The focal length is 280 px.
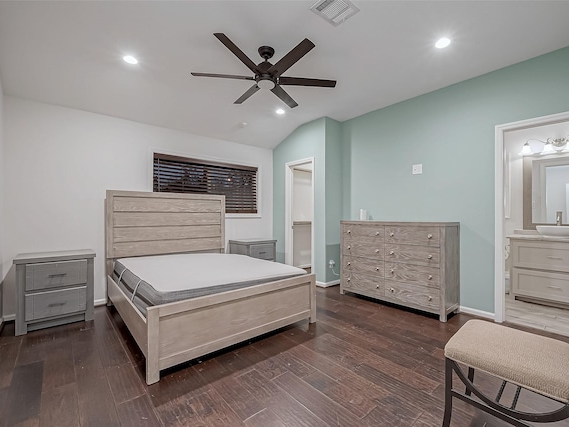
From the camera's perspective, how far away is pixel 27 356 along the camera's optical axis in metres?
2.21

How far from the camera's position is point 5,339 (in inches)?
98.3

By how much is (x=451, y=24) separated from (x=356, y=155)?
7.07ft

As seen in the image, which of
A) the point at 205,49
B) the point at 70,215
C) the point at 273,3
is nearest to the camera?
the point at 273,3

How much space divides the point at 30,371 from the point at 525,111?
4922 millimetres

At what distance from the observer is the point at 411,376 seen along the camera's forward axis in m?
1.98

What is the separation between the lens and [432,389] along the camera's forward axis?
5.99 ft

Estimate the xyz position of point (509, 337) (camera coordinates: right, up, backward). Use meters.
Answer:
(1.23, -0.68, -1.51)

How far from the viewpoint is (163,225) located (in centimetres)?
377

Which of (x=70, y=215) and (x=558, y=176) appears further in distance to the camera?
(x=558, y=176)

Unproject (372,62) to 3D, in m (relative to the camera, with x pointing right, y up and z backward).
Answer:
(0.94, 1.62, -2.97)

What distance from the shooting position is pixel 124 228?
11.4 feet

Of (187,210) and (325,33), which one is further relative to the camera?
(187,210)

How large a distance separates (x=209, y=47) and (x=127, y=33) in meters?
0.69

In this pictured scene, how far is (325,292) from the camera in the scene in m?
4.10

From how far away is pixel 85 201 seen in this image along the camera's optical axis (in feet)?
11.1

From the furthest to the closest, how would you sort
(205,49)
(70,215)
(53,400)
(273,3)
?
(70,215) → (205,49) → (273,3) → (53,400)

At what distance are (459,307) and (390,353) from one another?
152 centimetres

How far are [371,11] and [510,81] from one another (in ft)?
5.92

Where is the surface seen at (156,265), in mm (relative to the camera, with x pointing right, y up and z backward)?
(-1374, -556, -2938)

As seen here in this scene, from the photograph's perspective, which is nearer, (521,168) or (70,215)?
(70,215)

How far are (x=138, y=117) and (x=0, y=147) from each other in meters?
1.46

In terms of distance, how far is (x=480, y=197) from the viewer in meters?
3.11
